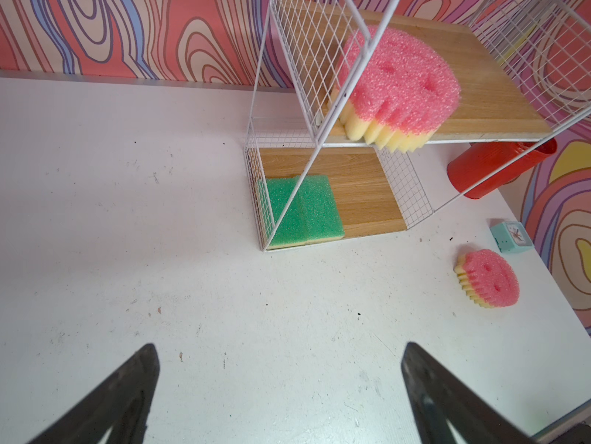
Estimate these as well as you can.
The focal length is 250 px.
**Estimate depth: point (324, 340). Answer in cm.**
I'd estimate 37.8 centimetres.

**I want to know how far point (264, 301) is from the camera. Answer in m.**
Around 0.373 metres.

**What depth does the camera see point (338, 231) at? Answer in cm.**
I'd say 42.6 centimetres.

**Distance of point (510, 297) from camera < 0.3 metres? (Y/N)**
N.

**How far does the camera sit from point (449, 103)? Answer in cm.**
I'd estimate 19.5 centimetres.

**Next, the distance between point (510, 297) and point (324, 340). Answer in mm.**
roughly 355 millimetres

